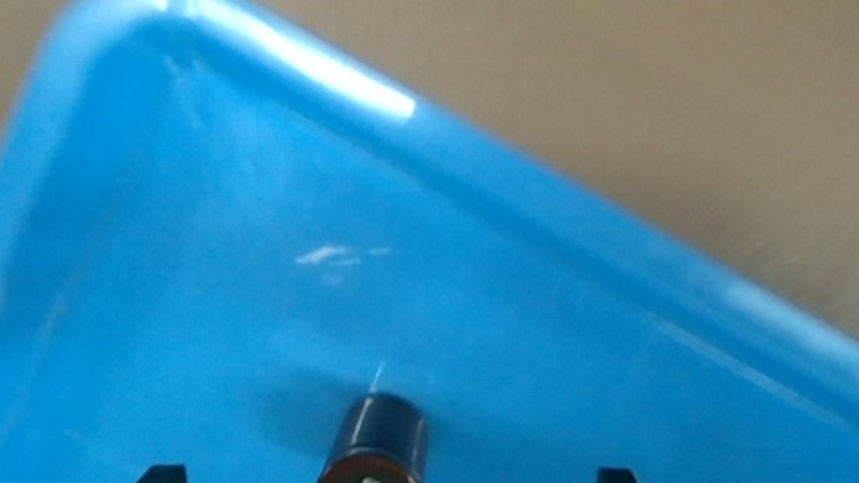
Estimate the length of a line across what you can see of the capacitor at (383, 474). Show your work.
Actual size ≈ 2.7 cm
Endpoints: (324, 470), (421, 478)
Size in pixels = √((421 − 324)² + (478 − 470)²) = 97 px
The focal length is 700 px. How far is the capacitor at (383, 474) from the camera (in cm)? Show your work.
Distance = focal length × actual size ÷ size in pixels = 700 × 2.7 ÷ 97 = 19.5 cm
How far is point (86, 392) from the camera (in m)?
0.238
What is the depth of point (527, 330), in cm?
23.0
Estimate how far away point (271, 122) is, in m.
0.222
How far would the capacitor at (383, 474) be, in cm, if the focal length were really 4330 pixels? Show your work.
Distance = focal length × actual size ÷ size in pixels = 4330 × 2.7 ÷ 97 = 120.5 cm
